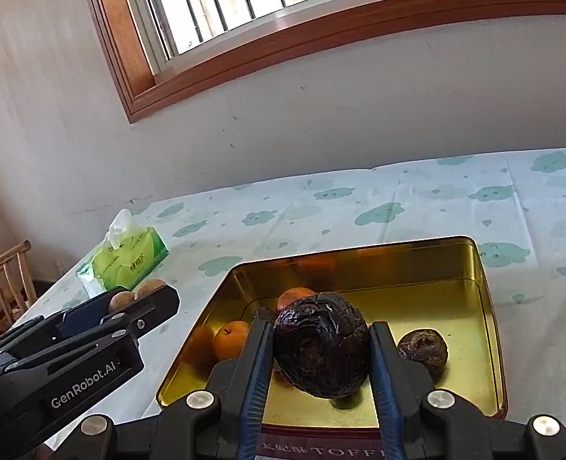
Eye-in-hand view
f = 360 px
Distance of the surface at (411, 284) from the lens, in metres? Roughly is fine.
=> The depth is 0.32 m.
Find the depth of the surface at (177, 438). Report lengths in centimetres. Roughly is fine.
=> 6 cm from the camera.
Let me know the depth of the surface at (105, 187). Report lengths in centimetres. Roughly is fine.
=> Maybe 122 cm.
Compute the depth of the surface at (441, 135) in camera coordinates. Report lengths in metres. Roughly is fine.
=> About 0.63 m from the camera.
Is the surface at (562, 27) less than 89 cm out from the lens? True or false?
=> True.
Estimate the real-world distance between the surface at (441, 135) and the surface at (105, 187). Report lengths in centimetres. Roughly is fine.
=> I get 114 cm.
